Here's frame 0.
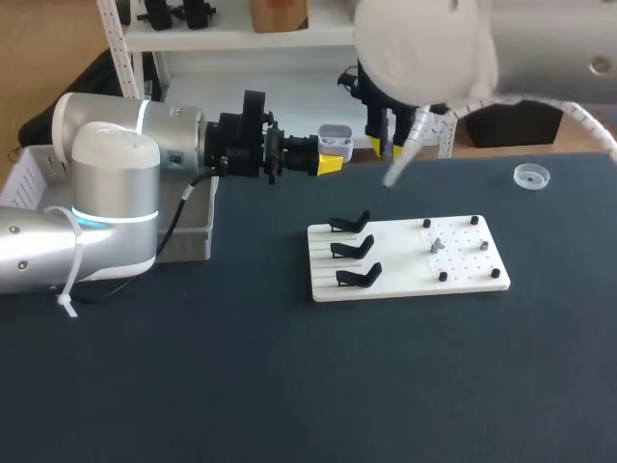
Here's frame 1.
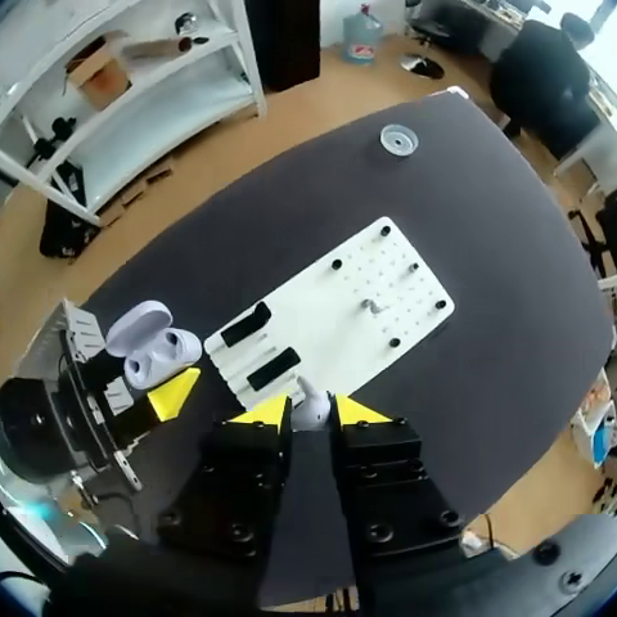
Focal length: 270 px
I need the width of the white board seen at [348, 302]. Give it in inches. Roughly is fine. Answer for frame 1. 6
